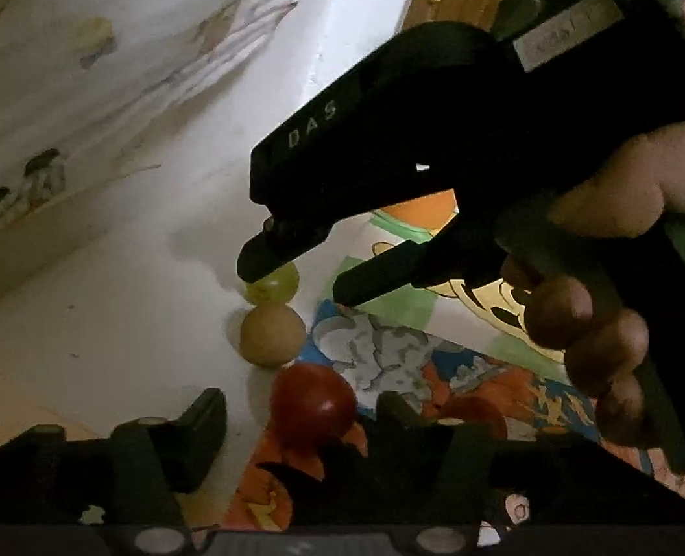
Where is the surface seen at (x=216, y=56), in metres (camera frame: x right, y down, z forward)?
(-0.057, -0.105, 0.204)

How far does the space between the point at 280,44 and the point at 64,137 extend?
0.787ft

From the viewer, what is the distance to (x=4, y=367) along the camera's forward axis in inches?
5.36

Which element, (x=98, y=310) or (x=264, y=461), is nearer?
(x=264, y=461)

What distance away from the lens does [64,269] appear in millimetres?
188

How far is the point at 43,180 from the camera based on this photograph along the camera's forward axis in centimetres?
13.6

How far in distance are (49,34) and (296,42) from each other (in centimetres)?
28.1

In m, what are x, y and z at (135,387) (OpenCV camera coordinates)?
(-0.073, 0.039, 0.157)

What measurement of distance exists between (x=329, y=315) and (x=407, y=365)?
0.146ft

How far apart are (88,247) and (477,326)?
0.219 metres

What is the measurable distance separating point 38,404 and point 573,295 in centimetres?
16.6

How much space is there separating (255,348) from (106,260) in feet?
0.282

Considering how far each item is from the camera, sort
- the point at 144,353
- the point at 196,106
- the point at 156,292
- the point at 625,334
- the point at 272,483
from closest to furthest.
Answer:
the point at 625,334 → the point at 272,483 → the point at 144,353 → the point at 156,292 → the point at 196,106

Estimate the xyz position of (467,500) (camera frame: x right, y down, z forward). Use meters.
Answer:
(0.021, 0.036, 0.070)

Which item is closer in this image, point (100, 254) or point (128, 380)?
point (128, 380)

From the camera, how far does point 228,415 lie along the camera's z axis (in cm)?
16.5

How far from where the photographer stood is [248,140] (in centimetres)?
35.9

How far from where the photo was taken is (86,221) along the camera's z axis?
0.676 ft

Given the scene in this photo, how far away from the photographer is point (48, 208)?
180mm

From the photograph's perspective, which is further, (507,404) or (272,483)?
(507,404)

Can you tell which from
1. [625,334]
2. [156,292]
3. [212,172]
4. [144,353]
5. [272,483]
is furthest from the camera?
[212,172]

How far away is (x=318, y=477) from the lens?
15.6 cm

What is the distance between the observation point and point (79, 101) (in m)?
0.137
